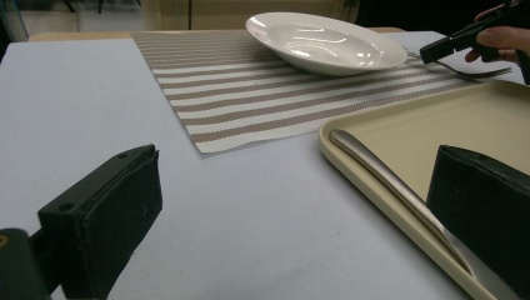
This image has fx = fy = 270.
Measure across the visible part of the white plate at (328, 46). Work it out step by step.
True span: about 19.1 cm
Edges: (247, 30), (404, 62)
Span in pixels = sqrt((404 - 247)^2 + (62 - 30)^2) = 160 px
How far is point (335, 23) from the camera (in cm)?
43.6
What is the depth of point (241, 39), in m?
0.411
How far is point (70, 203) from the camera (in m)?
0.057
